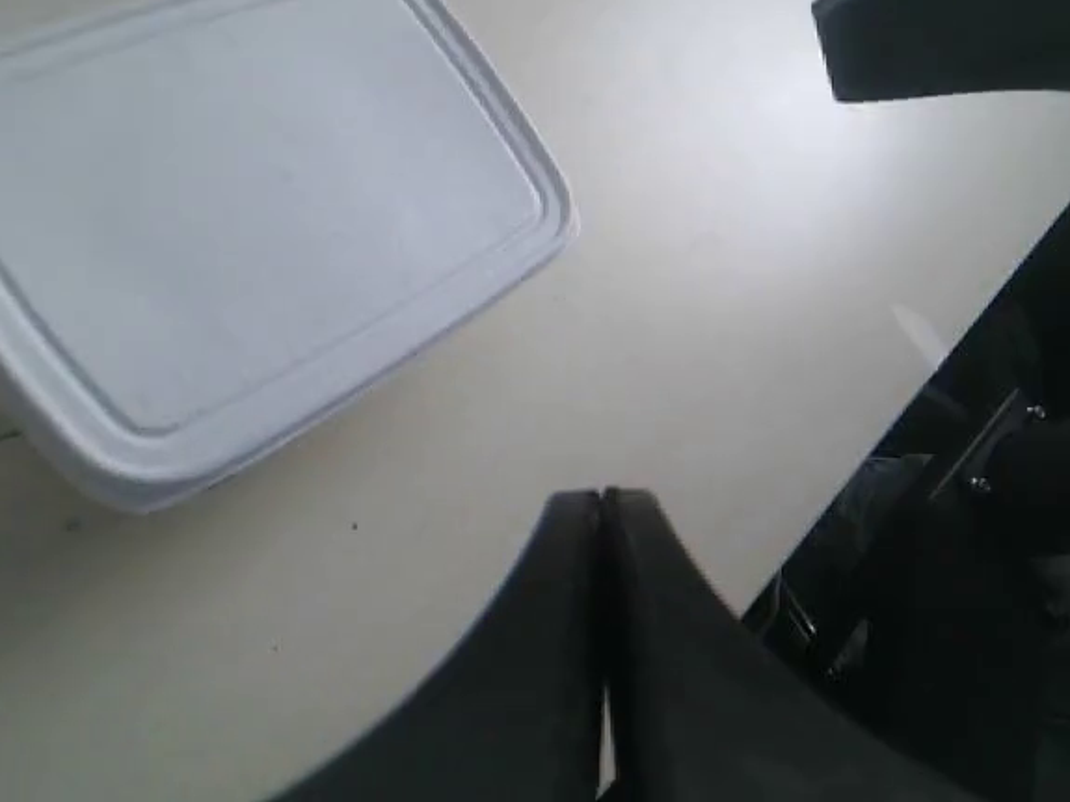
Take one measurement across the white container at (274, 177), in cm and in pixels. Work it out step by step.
True size ≈ 13.5 cm
Opposite edges: (109, 17), (351, 397)
Size in pixels = sqrt((351 - 109)^2 + (397 - 17)^2) = 451 px
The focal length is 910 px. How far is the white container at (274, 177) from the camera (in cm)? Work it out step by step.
Depth = focal length * true size / size in pixels = 910 * 13.5 / 451 = 27.2 cm
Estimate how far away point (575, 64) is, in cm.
44.9
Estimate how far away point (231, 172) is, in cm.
27.8
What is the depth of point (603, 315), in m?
0.405
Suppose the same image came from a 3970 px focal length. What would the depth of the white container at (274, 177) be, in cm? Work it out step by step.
Depth = focal length * true size / size in pixels = 3970 * 13.5 / 451 = 118.8 cm
